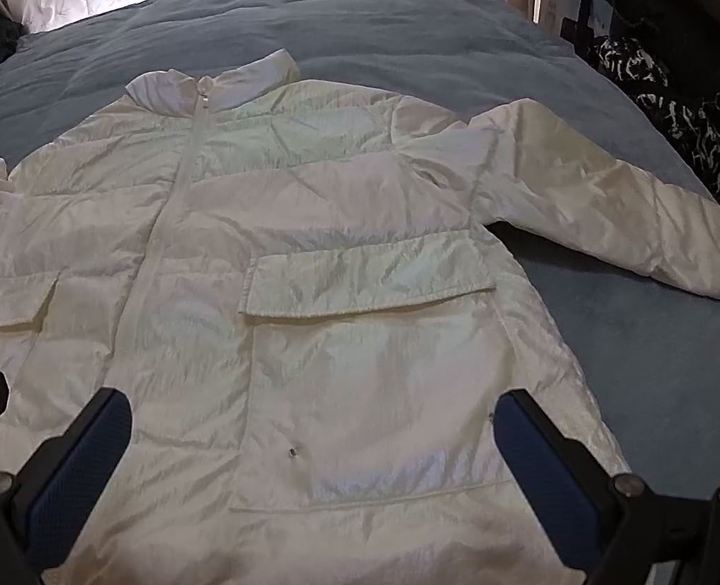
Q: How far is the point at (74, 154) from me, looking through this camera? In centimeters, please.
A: Approx. 42.6 centimeters.
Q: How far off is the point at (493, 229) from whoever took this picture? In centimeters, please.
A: Approx. 35.4 centimeters.
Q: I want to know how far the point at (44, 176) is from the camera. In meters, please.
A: Approx. 0.408 meters.
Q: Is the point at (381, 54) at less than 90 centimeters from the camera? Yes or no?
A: Yes.
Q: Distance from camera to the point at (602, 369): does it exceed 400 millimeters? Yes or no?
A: No.
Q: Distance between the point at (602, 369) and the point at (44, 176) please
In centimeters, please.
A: Approx. 60.1 centimeters.
